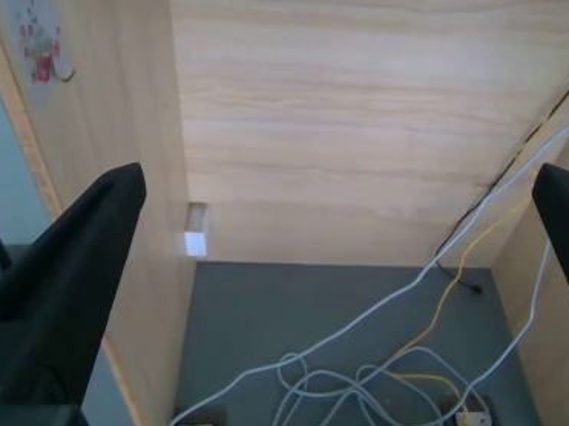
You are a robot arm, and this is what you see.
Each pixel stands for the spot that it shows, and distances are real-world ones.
The distance of pixel (155, 282) from pixel (74, 100) is about 41.4 centimetres.
The range from the camera to pixel (166, 72) is 75.3 centimetres.
The image puts pixel (442, 83) at a depth of 86.4 centimetres.
The actual distance between pixel (144, 348) and pixel (513, 247) is close to 82.7 centimetres.
The camera is separated from pixel (74, 100) by 37.5 centimetres.
Measured from the camera, pixel (344, 189) is 104.3 centimetres away.
Comparing pixel (155, 282) and pixel (513, 247), the more distant object is pixel (513, 247).
